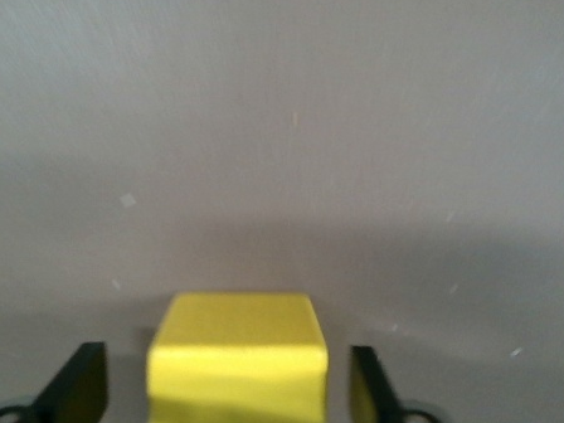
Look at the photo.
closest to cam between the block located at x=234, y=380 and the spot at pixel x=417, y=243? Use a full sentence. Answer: In the depth comparison of the block located at x=234, y=380 and the spot at pixel x=417, y=243, the closer one is the block located at x=234, y=380.
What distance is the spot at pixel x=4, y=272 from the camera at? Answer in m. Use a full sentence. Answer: In this image, the depth of the spot at pixel x=4, y=272 is roughly 0.177 m.
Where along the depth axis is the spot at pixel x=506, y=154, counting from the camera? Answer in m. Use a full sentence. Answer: The scene depth at the spot at pixel x=506, y=154 is 0.178 m.
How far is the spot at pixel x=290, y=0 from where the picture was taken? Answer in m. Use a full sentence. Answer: The scene depth at the spot at pixel x=290, y=0 is 0.167 m.
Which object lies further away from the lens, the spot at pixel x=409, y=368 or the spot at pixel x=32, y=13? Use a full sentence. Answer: Of the spot at pixel x=409, y=368 and the spot at pixel x=32, y=13, the more remote from the camera is the spot at pixel x=409, y=368.
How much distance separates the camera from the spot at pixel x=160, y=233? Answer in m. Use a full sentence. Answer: The spot at pixel x=160, y=233 has a depth from the camera of 0.177 m.
